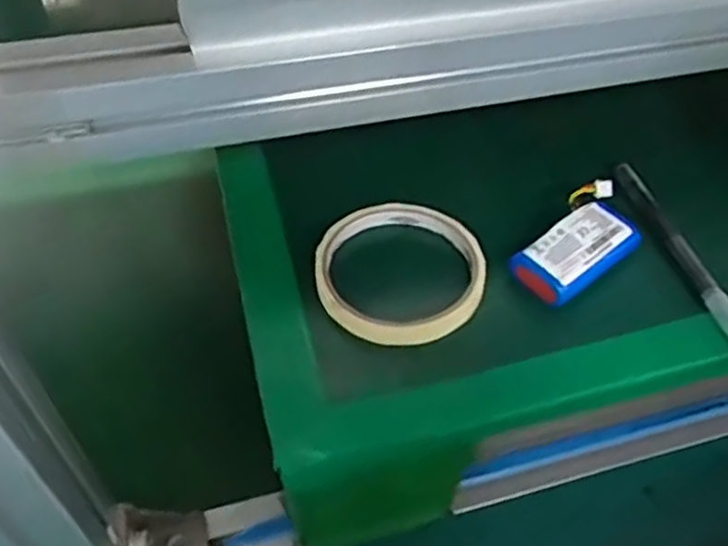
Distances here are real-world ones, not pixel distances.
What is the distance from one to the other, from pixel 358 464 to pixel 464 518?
0.108 metres

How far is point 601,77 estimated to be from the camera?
39.3cm

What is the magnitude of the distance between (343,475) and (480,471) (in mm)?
120

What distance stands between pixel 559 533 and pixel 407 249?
0.604 feet

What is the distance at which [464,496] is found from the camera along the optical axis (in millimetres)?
416

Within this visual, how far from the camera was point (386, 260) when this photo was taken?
0.433m

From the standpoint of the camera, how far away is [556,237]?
37.9cm

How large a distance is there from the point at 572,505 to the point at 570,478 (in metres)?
0.015

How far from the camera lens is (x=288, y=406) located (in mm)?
332

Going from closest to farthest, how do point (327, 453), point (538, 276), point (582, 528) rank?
point (327, 453), point (538, 276), point (582, 528)

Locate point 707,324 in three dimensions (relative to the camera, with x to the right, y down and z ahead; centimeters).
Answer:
(17.3, 2.6, 36.0)

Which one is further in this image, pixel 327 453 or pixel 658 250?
pixel 658 250

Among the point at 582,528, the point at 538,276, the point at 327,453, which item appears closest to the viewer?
the point at 327,453

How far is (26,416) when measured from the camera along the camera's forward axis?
0.861 feet

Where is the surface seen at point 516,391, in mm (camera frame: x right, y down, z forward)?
(75, 58, 352)

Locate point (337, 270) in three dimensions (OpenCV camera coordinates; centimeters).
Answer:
(-1.6, -0.1, 45.0)

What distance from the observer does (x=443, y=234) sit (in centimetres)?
40.4

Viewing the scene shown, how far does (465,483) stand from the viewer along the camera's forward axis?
42.0cm

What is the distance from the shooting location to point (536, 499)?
0.421 metres

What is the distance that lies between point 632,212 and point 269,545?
0.924 feet

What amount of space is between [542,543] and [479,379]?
0.413 feet

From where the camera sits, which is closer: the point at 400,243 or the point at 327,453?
the point at 327,453
